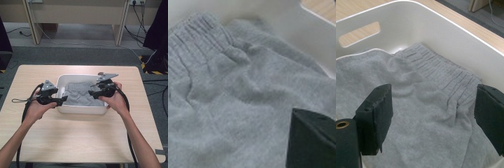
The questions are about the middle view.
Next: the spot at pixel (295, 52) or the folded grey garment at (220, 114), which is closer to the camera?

the folded grey garment at (220, 114)

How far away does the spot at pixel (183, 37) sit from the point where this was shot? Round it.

28 centimeters

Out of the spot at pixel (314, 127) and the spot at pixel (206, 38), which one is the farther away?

the spot at pixel (206, 38)

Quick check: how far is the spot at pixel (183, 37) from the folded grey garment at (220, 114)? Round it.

8 centimeters

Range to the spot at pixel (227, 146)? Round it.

24 centimeters

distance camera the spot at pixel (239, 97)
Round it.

28 centimeters

